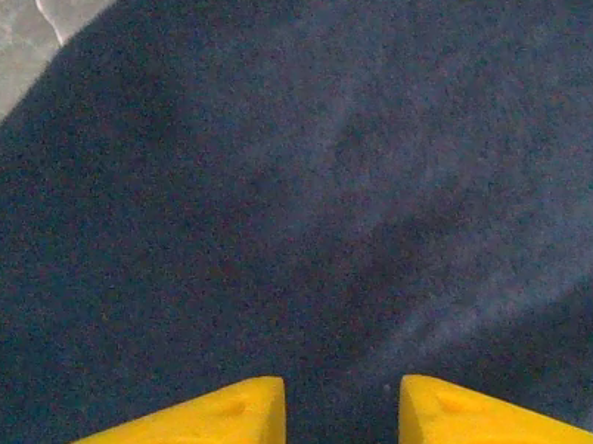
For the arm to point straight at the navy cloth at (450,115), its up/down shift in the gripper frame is 1.4 in up.
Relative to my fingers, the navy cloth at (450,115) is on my right.
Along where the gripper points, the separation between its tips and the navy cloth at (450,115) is 1.5 in.
